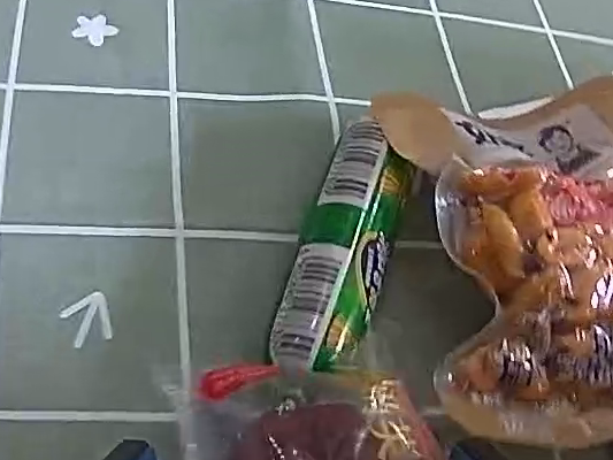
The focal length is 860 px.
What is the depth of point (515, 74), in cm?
28.9
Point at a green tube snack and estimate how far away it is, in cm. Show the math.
Location: (327, 308)
Opposite edges: (300, 234), (388, 261)
Span in the image = sqrt((388 - 300)**2 + (261 - 234)**2) = 92 px
Real span ~ 2.2 cm
Distance = focal length * real span / span in the image = 860 * 2.2 / 92 = 20.6 cm
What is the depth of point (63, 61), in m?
0.242
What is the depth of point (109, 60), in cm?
24.6
